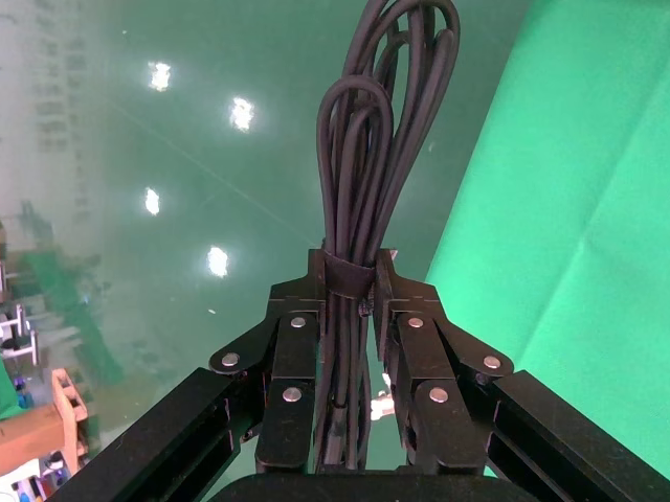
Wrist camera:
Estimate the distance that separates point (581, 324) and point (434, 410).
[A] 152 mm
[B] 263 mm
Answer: [B] 263 mm
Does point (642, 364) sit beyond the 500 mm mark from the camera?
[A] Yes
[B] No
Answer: [B] No
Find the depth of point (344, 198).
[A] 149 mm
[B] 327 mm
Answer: [A] 149 mm
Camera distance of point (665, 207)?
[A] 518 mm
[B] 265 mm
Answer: [B] 265 mm
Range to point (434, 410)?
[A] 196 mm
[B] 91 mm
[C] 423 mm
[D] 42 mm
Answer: [B] 91 mm
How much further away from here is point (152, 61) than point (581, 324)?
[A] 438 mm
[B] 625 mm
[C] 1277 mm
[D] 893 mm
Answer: [A] 438 mm
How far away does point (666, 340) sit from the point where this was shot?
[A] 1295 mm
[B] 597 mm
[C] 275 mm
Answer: [C] 275 mm
